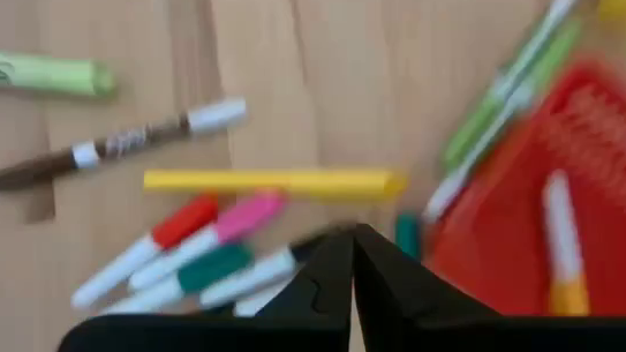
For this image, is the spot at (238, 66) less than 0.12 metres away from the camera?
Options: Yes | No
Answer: No
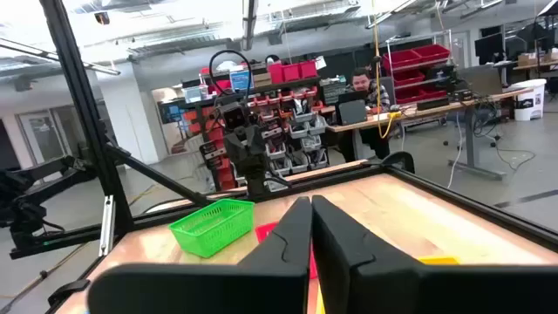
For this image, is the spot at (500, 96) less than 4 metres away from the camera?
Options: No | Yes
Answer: Yes
